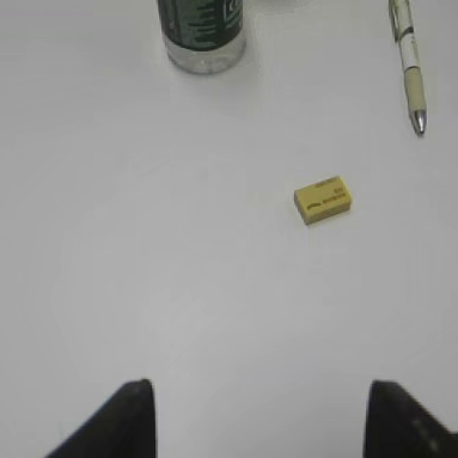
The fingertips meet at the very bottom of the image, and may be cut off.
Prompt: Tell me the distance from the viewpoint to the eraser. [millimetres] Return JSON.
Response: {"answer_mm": 370}

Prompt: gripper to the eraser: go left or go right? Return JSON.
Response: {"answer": "right"}

